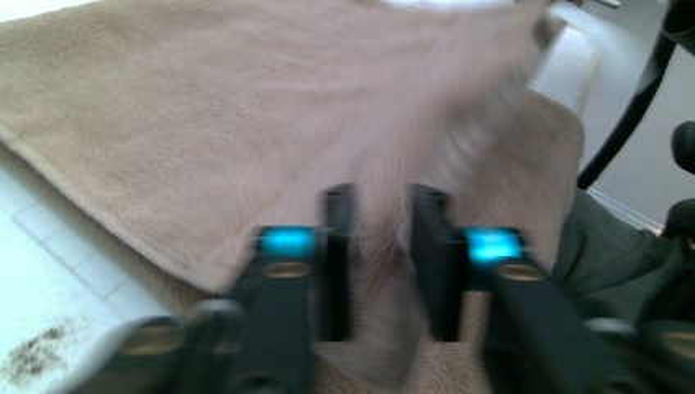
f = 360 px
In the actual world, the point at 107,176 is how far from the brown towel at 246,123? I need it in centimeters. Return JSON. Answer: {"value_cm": 8.7}
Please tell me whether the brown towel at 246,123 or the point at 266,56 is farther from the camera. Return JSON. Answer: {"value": "point at 266,56"}
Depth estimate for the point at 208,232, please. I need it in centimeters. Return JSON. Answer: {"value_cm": 17.9}
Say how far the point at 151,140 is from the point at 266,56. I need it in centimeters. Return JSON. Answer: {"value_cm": 12.6}
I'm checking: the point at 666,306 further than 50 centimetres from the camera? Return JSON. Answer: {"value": false}
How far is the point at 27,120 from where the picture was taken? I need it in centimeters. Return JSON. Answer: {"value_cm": 20.6}
